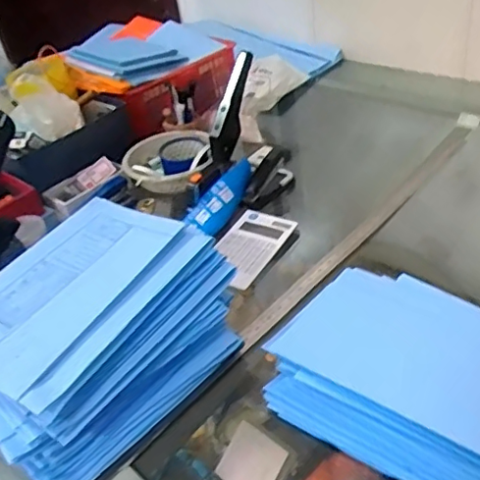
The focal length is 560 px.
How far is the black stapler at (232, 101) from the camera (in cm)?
107.6
